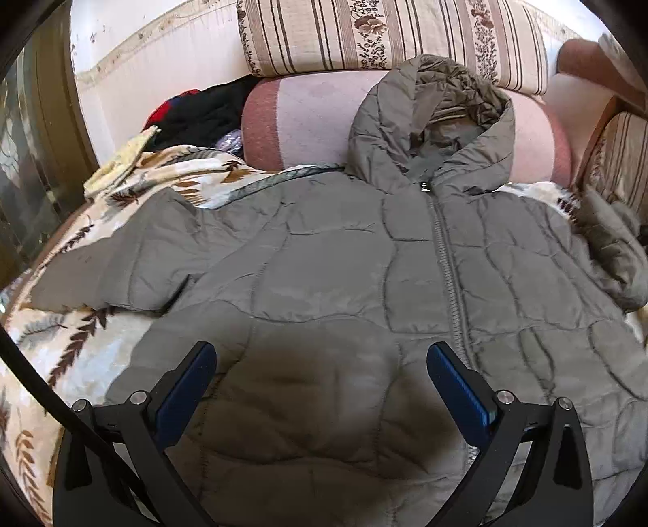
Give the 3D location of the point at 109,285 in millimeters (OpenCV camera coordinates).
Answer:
(-207, 14, 176)

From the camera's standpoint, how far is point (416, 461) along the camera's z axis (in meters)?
0.095

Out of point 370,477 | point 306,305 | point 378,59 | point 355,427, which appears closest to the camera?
point 370,477

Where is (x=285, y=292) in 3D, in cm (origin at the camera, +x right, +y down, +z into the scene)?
(-2.8, 1.7, 18.7)

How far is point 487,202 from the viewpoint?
0.266 meters

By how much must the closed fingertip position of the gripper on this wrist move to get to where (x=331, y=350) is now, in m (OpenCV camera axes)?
(0.005, 0.014, 0.018)

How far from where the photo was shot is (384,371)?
0.137 m

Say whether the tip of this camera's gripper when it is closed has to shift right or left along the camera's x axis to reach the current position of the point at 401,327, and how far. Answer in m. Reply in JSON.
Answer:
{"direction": "right", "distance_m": 0.055}

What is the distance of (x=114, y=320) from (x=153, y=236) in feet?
0.349

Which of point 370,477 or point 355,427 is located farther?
point 355,427

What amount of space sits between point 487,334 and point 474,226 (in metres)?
0.135

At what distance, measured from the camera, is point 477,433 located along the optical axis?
0.058 meters

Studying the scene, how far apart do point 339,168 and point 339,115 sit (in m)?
0.106

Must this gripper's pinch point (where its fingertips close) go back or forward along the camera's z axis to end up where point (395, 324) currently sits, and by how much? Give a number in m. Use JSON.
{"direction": "forward", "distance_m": 0.037}

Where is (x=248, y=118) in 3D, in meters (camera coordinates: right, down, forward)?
(-0.161, -0.332, 0.455)

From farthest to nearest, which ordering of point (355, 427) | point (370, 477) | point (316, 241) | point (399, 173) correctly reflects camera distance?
point (399, 173)
point (316, 241)
point (355, 427)
point (370, 477)

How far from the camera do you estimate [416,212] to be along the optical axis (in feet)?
0.828

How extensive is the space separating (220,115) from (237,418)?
2.144 feet

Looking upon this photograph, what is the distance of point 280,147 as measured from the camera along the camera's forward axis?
453mm

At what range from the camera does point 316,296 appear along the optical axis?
18.4 centimetres

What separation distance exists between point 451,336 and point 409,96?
317 mm

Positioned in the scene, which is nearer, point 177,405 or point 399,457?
point 177,405

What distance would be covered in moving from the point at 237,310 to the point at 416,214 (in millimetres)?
201

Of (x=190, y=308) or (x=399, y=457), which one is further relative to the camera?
(x=190, y=308)

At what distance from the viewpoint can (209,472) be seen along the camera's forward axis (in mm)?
92

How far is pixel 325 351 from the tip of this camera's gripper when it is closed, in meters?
0.022

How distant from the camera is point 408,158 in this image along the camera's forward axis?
30.7 centimetres
